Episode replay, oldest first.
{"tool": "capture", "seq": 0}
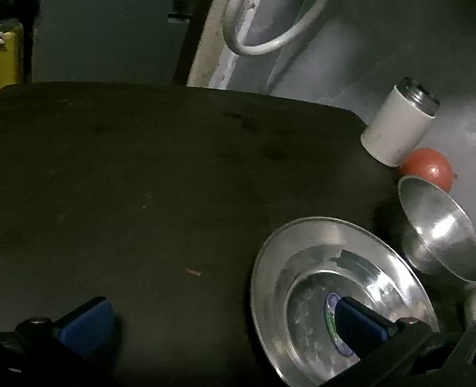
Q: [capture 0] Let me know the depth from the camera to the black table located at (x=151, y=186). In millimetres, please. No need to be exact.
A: 254 mm.
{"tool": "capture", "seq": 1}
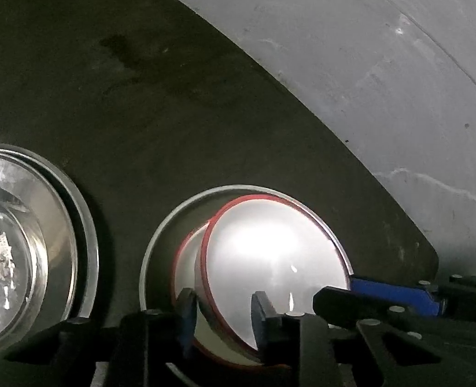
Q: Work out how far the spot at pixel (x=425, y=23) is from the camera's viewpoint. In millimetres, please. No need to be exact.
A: 223 mm.
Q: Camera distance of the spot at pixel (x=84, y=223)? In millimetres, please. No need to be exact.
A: 186 mm.
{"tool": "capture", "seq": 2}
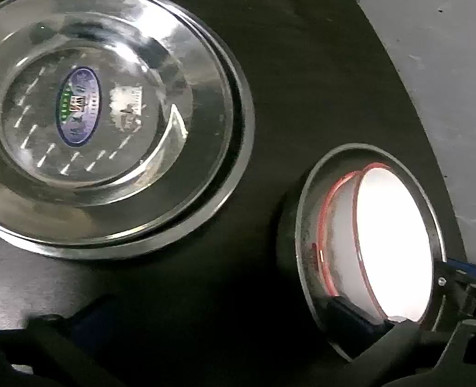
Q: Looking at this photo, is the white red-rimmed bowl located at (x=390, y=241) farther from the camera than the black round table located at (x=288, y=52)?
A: No.
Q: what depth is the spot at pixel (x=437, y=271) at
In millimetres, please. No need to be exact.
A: 187 mm.
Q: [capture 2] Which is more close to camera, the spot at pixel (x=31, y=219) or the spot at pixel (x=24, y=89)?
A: The spot at pixel (x=31, y=219).
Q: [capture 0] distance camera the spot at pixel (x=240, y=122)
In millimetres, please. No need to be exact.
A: 361 mm.
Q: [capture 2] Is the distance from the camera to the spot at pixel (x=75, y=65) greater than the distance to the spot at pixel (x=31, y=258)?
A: Yes.
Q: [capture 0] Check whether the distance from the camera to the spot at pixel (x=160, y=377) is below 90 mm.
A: No.
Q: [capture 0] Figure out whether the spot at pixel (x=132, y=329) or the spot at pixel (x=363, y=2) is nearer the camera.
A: The spot at pixel (x=132, y=329).
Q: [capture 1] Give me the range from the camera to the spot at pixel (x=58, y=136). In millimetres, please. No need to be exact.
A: 243 mm.
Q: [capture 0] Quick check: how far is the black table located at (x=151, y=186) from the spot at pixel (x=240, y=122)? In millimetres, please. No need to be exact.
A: 144 mm.
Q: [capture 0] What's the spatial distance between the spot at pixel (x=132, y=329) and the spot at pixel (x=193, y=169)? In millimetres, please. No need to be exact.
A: 146 mm.
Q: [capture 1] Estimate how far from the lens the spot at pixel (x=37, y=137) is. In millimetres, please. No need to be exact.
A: 236 mm.
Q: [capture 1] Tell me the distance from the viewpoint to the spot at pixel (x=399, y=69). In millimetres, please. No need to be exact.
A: 263 mm.
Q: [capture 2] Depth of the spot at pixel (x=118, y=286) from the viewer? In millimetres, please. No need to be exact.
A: 157 mm.
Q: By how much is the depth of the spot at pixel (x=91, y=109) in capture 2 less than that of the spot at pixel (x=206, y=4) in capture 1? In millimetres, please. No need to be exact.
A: 200 mm.
